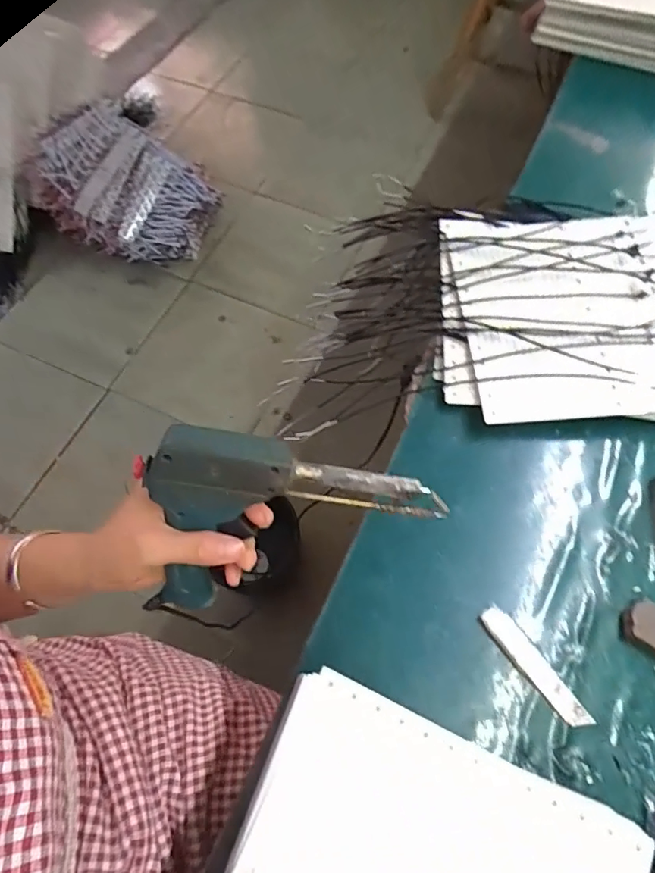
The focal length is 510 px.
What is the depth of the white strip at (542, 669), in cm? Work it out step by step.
Endpoints: (485, 609), (586, 726)
Real size ≈ 12.1 cm
Size in pixels = √((586 - 485)² + (726 - 609)²) = 155 px
Distance = focal length · real size / size in pixels = 510 · 12.1 / 155 = 39.8 cm
